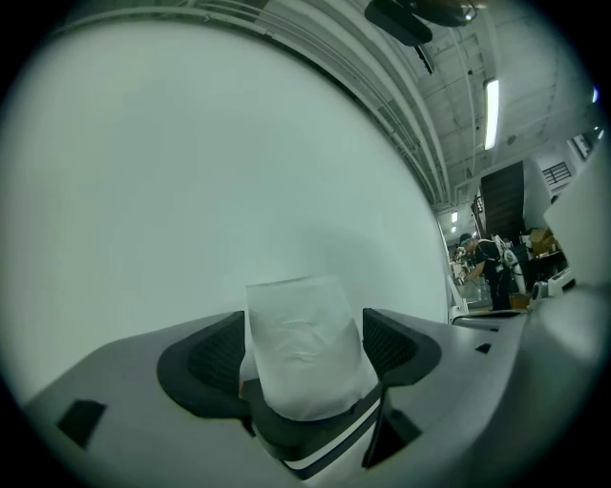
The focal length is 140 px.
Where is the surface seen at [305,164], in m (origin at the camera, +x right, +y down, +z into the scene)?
(-0.003, -0.145, 0.248)

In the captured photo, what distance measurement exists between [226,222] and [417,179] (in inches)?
115.30

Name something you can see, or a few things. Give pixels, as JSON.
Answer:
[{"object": "roll", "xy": [304, 346]}]

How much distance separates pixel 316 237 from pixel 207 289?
15.8 centimetres

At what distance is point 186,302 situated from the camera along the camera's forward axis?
10.5 centimetres

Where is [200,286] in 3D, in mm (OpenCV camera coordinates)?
(-102, 43, 117)

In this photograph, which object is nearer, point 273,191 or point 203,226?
point 203,226

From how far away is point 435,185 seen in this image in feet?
6.886

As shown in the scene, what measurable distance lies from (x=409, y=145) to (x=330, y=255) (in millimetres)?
2201

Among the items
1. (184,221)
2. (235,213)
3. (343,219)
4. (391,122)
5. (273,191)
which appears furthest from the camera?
(391,122)

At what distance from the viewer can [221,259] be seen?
0.445 feet

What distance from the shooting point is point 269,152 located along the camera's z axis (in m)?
0.205

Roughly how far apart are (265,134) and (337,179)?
174mm

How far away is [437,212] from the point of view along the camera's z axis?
332.5 centimetres

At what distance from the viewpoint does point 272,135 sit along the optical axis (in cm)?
21.8

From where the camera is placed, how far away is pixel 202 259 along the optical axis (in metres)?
0.124

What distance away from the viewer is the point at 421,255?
679mm

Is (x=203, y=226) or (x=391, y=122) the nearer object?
(x=203, y=226)
